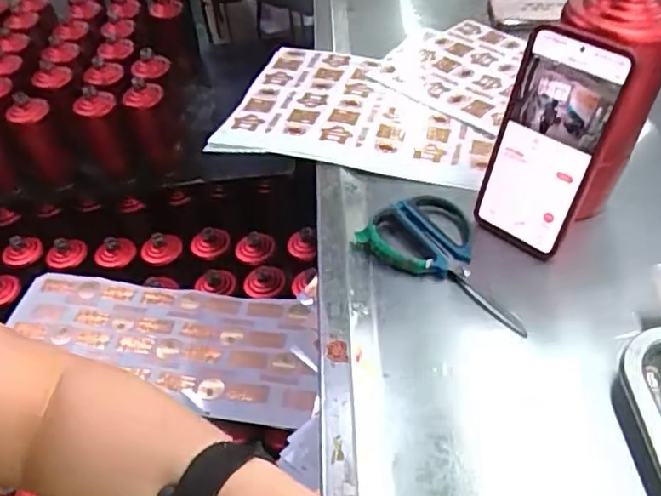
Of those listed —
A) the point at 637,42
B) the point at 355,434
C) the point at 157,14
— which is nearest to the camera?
the point at 355,434

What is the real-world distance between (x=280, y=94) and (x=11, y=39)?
0.918 metres

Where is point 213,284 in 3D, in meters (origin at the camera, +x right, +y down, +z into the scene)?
(-0.209, 0.066, 1.087)

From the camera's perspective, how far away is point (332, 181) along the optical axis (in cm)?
59.2

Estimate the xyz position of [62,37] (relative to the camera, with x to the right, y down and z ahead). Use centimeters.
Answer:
(-60.6, -47.3, 142.9)

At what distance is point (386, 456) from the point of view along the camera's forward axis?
0.395 metres

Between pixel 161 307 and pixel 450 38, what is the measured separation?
0.610 m

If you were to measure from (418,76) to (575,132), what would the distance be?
28.9cm

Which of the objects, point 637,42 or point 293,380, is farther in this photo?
point 293,380

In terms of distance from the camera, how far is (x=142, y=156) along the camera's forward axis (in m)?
1.224

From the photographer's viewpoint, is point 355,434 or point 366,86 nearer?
point 355,434

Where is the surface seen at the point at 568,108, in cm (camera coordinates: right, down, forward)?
(17.7, -10.3, 47.0)

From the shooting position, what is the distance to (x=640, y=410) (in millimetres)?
399

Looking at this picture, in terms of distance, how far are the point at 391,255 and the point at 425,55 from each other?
36.0 cm

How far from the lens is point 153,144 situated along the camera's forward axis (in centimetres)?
121.5

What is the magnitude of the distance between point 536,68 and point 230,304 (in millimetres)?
680

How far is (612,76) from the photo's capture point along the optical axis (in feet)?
1.451

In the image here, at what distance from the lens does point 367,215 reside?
0.565 m

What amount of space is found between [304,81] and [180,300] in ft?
1.568

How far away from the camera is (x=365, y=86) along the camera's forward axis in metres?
0.716

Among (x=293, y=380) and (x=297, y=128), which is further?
(x=293, y=380)

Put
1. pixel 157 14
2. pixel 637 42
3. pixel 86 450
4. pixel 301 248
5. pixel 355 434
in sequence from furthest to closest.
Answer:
pixel 157 14
pixel 301 248
pixel 637 42
pixel 355 434
pixel 86 450

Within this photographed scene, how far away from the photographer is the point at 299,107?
681mm
